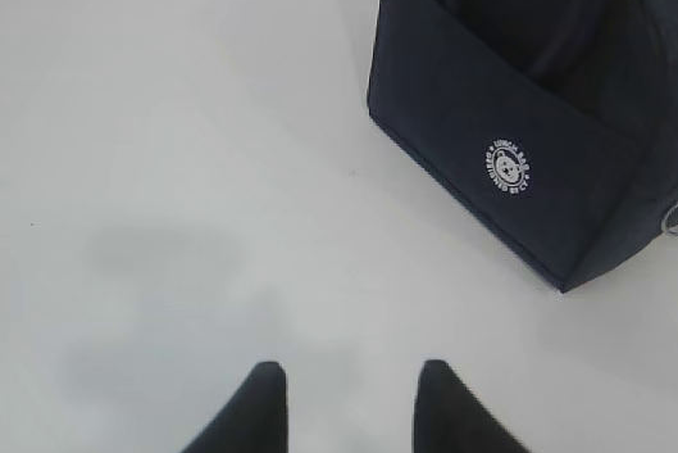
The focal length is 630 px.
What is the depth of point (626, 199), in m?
0.249
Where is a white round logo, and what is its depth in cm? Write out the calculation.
Position in the image: (508, 167)
Opposite edges: (495, 141), (520, 191)
Span in pixels = √((520 − 495)² + (191 − 141)²) = 56 px
Actual span ≈ 2.7 cm
Depth = focal length × actual span ÷ span in pixels = 630 × 2.7 ÷ 56 = 30.4 cm
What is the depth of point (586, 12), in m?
0.223
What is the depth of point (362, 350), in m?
0.299
